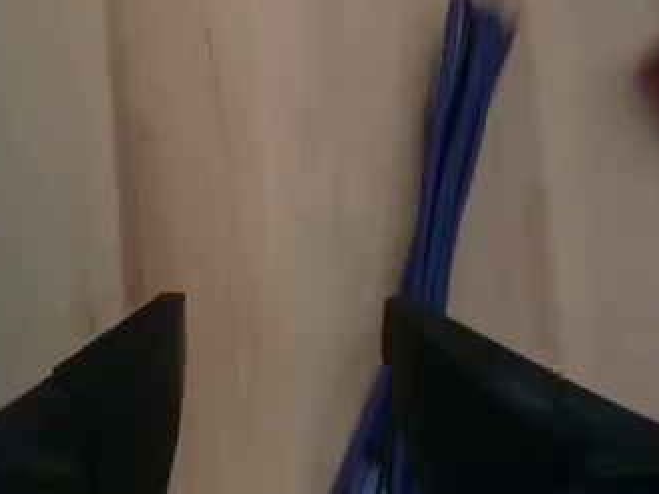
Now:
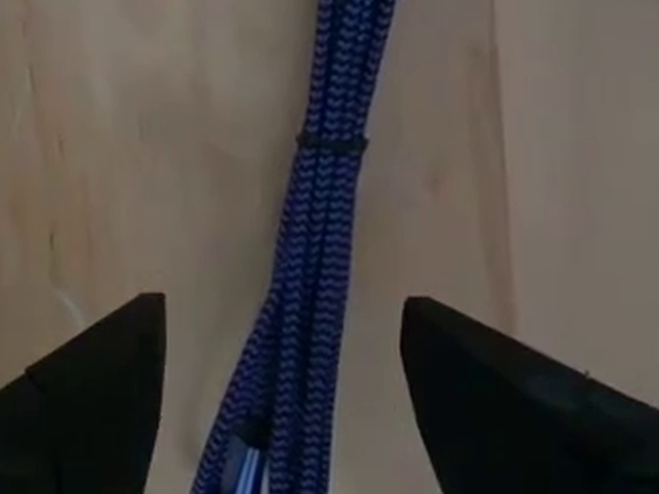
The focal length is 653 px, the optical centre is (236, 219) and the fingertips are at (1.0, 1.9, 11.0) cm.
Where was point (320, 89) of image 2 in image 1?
[429, 204]
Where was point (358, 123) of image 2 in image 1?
[454, 229]
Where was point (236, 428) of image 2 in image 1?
[359, 454]
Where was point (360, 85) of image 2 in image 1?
[456, 203]
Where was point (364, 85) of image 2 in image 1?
[458, 203]
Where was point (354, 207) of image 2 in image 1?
[455, 295]
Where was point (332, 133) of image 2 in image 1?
[437, 235]
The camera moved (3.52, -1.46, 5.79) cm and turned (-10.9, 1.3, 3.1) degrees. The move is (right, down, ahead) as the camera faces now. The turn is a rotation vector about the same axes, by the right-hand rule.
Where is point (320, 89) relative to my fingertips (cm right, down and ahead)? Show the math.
Match in image 1: (429, 204)
Lens distortion: small
Corrected for the turn = (429, 204) rotated by (10.9, -1.3, -3.1) degrees = (413, 68)
Shift in x = 413 - 320 = 93 px
Pixels from centre = 413 - 236 = 177 px
Depth = (focal length * move right - pixels from centre * move ahead) / shift = (653 * 3.52 - 177 * 5.79) / 93 = (2298.56 - 1024.83) / 93 = 1273.73 / 93 = 13.7 cm
Right of the camera = (x - centre x) * depth / focal length = (320 - 236) * 13.7 / 653 = 1.8 cm
Down from the camera = (y - centre y) * depth / focal length = (89 - 219) * 13.7 / 653 = -2.7 cm
Offset = (right, down, depth) - fingertips = (1.8, -2.7, 13.7) - (1.0, 1.9, 11.0) = (0.8, -4.6, 2.7) cm
Between the fingers? no
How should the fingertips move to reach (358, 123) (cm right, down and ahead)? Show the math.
Match in image 1: (454, 229)
Lens distortion: small
Corrected for the turn = (454, 229) rotated by (10.9, -1.3, -3.1) degrees = (438, 92)
Shift in x = 438 - 358 = 80 px
Pixels from centre = 438 - 236 = 202 px
Depth = (focal length * move right - pixels from centre * move ahead) / shift = (653 * 3.52 - 202 * 5.79) / 80 = (2298.56 - 1169.58) / 80 = 1128.98 / 80 = 14.1 cm
Right of the camera = (x - centre x) * depth / focal length = (358 - 236) * 14.1 / 653 = 2.6 cm
Down from the camera = (y - centre y) * depth / focal length = (123 - 219) * 14.1 / 653 = -2.1 cm
Offset = (right, down, depth) - fingertips = (2.6, -2.1, 14.1) - (1.0, 1.9, 11.0) = (1.6, -4.0, 3.1) cm
Between the fingers? no
